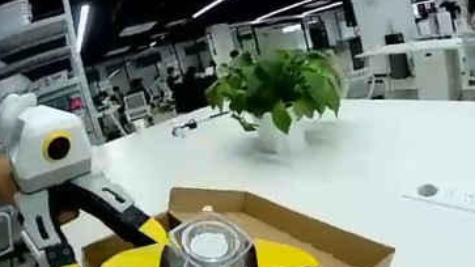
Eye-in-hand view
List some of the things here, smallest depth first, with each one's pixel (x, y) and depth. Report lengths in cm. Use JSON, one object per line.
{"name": "green potted plant", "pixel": [268, 96], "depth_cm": 67.5}
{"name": "white office chair", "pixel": [359, 84], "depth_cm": 266.3}
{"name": "white office chair", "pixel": [136, 105], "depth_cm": 531.8}

